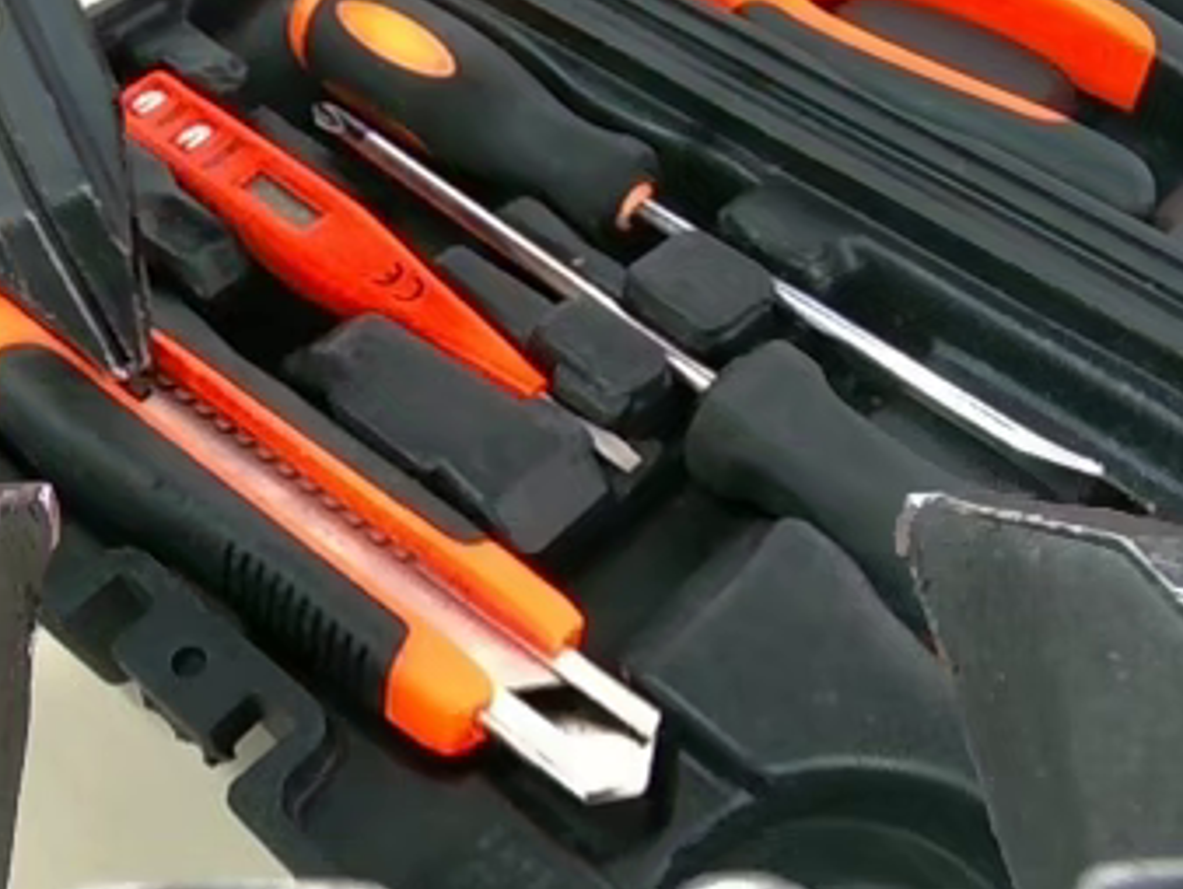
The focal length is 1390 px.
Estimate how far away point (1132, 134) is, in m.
0.242
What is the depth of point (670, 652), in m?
0.185
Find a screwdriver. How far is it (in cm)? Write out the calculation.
Location: (302, 225)
Edge pixels: (297, 293), (365, 208)
Apparent size = sqrt((365 - 297)^2 + (293 - 208)^2) = 109 px
Real size ≈ 1.9 cm
Distance from the camera = focal length * real size / apparent size = 1390 * 1.9 / 109 = 24.2 cm
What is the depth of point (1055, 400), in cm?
21.1
